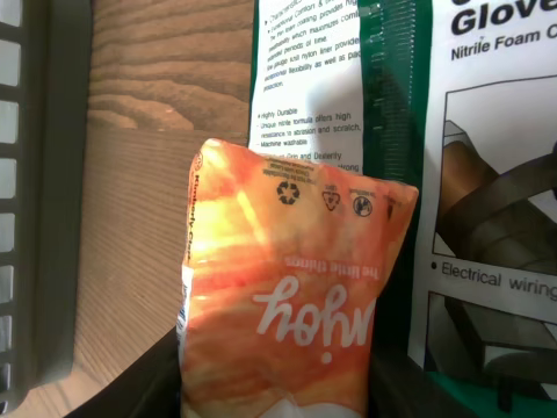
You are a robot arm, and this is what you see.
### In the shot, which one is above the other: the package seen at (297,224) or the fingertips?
The package seen at (297,224) appears above the fingertips in the shot.

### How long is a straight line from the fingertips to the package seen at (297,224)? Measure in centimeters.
Estimated at 4.0 centimeters.

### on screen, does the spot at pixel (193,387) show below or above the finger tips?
The spot at pixel (193,387) appears below the finger tips in the frame.

